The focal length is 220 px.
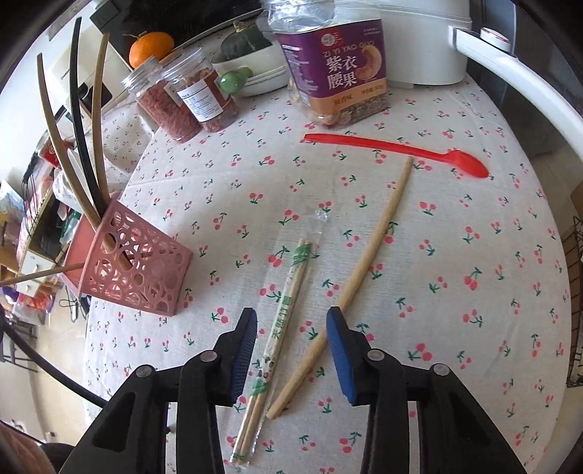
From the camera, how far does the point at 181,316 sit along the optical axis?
18.0 cm

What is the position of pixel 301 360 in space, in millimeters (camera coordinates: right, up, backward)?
(6, -70, -140)

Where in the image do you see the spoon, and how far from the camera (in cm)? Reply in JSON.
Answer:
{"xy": [394, 148], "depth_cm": 17.6}

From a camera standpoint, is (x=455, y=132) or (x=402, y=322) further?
(x=455, y=132)

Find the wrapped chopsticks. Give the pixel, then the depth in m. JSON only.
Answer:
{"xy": [284, 310], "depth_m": 0.156}

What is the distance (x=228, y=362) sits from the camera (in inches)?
2.95

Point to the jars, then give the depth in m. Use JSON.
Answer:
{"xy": [190, 102], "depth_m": 0.208}

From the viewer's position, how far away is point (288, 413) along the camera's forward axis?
0.419 ft

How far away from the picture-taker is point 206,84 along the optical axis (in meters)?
0.193

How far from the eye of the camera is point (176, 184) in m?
0.245

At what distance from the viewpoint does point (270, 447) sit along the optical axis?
0.393ft

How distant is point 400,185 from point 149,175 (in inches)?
13.23

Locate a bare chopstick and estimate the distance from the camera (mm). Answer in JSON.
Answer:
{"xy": [368, 255], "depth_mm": 150}

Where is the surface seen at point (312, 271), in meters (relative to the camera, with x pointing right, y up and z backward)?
(0.014, -0.011, -0.161)

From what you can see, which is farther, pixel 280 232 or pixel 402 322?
pixel 280 232

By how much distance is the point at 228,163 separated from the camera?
0.228 meters

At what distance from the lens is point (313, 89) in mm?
159

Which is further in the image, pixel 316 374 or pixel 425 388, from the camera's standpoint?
pixel 316 374

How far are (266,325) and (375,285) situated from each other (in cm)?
8.1

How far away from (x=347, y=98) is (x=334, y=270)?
16.2 centimetres

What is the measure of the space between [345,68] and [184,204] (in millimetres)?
215

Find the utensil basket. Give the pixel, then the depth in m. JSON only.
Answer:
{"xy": [138, 270], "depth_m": 0.142}
